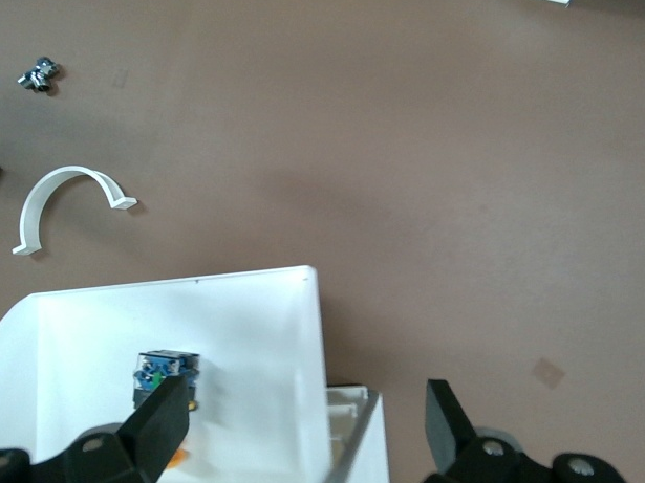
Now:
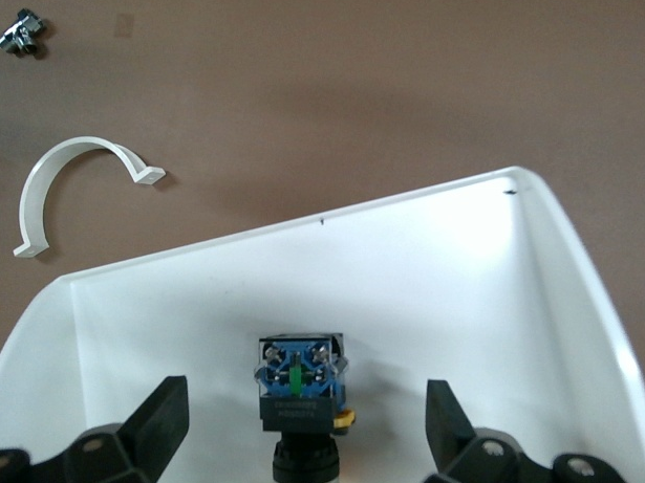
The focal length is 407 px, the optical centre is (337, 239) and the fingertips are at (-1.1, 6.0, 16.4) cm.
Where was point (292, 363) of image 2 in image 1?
[156, 370]
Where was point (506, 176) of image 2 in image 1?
[305, 269]
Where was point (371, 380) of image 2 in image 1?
[212, 386]
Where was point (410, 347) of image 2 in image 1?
[236, 367]
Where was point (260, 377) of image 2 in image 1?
[136, 376]
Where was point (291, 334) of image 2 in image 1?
[162, 352]
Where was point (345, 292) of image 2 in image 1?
[204, 328]
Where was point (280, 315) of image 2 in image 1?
[165, 337]
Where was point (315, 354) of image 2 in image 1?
[169, 366]
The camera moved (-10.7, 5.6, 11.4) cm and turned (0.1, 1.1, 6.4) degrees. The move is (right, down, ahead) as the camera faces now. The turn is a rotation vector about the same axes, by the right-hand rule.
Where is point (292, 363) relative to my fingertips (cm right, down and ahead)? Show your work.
Match in image 1: (156, 370)
Lens distortion: small
With the camera's turn undone = (156, 370) rotated by (-0.1, -1.1, -6.4) degrees = (162, 392)
Shift in x = 162 - 292 = -130 px
Pixels from centre = 162 - 337 = -175 px
Depth = (focal length * move right - pixels from centre * move ahead) / shift = (407 * (-10.7) - (-175) * 11.4) / (-130) = (-4354.9 - (-1995)) / (-130) = -2359.9 / (-130) = 18.2 cm
Right of the camera = (x - centre x) * depth / focal length = (292 - 337) * 18.2 / 407 = -2.0 cm
Down from the camera = (y - centre y) * depth / focal length = (363 - 239) * 18.2 / 407 = 5.5 cm
From the fingertips = (right, down, depth) - fingertips = (-2.0, 5.5, 18.2) - (-1.1, 6.0, 16.4) = (-0.9, -0.5, 1.8) cm
Would closing now pinch that exact spot? no
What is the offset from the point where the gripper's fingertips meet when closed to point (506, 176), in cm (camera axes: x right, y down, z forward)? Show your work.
Match in image 1: (305, 269)
Lens distortion: small
With the camera's turn undone = (305, 269) rotated by (-0.1, -1.1, -6.4) degrees = (301, 274)
Shift in x = 301 - 506 = -205 px
Pixels from centre = 301 - 337 = -36 px
Depth = (focal length * move right - pixels from centre * move ahead) / shift = (407 * (-10.7) - (-36) * 11.4) / (-205) = (-4354.9 - (-410.4)) / (-205) = -3944.5 / (-205) = 19.2 cm
Right of the camera = (x - centre x) * depth / focal length = (506 - 337) * 19.2 / 407 = 8.0 cm
Down from the camera = (y - centre y) * depth / focal length = (176 - 239) * 19.2 / 407 = -3.0 cm
From the fingertips = (right, down, depth) - fingertips = (8.0, -3.0, 19.2) - (-1.1, 6.0, 16.4) = (9.1, -9.0, 2.8) cm
Would closing now pinch that exact spot? no
